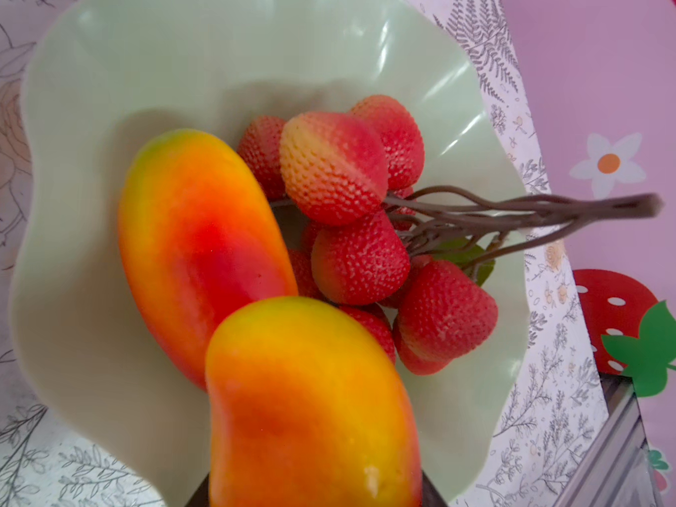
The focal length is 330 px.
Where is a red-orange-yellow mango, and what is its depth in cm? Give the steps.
Position in the image: (203, 252)
Edges: (130, 287), (273, 216)
Apparent size = sqrt((273 - 130)^2 + (287 - 216)^2) = 160 px
Physical size ≈ 4.4 cm
Distance = focal length * physical size / apparent size = 330 * 4.4 / 160 = 9.1 cm
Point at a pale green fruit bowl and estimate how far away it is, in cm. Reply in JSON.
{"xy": [170, 51], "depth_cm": 10.7}
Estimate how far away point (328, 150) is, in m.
0.106
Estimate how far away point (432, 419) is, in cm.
17.0
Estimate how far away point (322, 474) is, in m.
0.066
